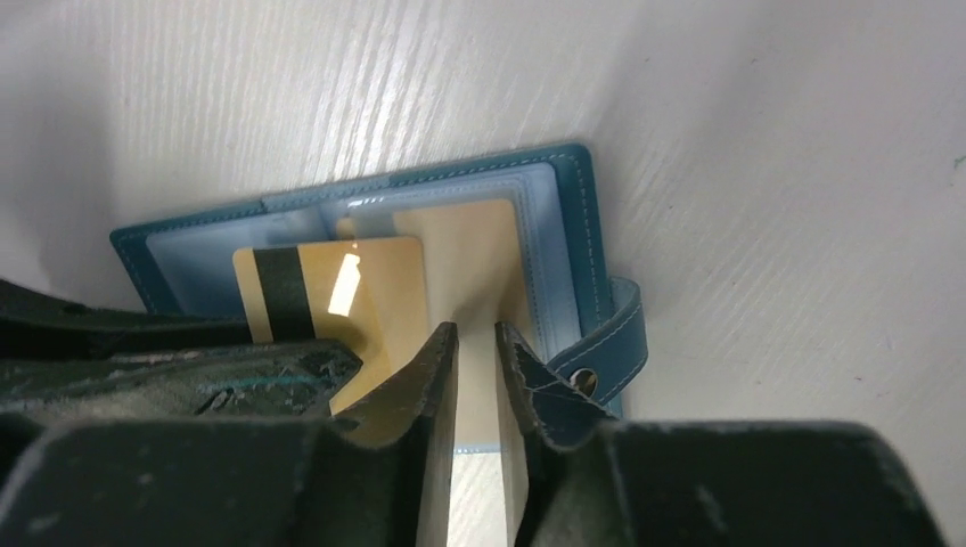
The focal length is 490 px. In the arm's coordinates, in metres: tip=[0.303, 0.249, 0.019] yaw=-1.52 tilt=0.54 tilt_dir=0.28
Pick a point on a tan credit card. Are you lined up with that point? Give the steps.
Tan credit card: pixel (333, 290)
Where the gripper would land: (478, 320)
Gap right in the image ~ -0.042 m
Gap up in the image ~ 0.012 m
Image right, in the arm's axes = (cos(yaw), sin(yaw)) = (cos(-1.52), sin(-1.52)) = (0.051, -0.999)
Image up, in the arm's axes = (-sin(yaw), cos(yaw)) = (0.999, 0.051)
Move = gap right * image right + gap up * image up = -0.042 * (0.051, -0.999) + 0.012 * (0.999, 0.051) = (0.010, 0.043) m
Target = tip + move = (0.303, 0.249) + (0.010, 0.043) = (0.313, 0.292) m
Length of the move = sqrt(0.010**2 + 0.043**2) = 0.044 m
Lined up (within 0.02 m)? 0.044 >= 0.02, so no
